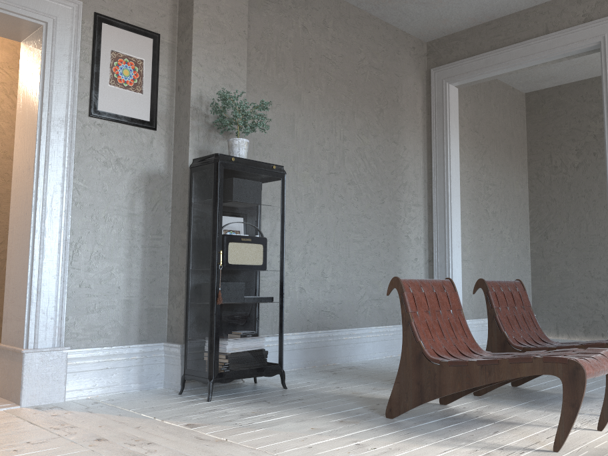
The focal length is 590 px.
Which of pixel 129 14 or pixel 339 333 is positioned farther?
pixel 339 333

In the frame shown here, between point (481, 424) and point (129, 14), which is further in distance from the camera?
point (129, 14)

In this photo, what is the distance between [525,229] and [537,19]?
3105 mm

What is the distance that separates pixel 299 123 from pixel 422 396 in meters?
2.76

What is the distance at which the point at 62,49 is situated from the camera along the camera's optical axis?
360cm

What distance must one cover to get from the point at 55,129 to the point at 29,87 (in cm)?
36

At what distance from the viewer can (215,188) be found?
11.8 feet

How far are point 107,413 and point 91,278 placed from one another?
867 mm

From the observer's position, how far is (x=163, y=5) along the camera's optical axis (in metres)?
4.12

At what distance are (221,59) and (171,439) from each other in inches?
103

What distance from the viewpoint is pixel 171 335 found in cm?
394

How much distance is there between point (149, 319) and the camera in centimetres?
390

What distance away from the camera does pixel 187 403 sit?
339 cm

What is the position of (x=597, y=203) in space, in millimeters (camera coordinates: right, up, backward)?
(3635, 310, -7154)

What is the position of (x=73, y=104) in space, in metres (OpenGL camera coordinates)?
(-1.39, 0.75, -3.63)

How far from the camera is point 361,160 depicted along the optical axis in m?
5.47

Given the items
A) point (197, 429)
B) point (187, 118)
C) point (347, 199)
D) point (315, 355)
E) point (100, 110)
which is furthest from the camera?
point (347, 199)

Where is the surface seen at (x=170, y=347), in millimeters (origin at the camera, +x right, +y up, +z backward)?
(-860, -767, -3871)

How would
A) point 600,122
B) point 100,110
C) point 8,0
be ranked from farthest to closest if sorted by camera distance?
point 600,122
point 100,110
point 8,0

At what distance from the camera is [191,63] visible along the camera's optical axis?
4022 mm

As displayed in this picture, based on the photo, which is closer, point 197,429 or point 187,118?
point 197,429

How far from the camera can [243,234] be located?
3.69m

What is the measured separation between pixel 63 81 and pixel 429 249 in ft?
12.8
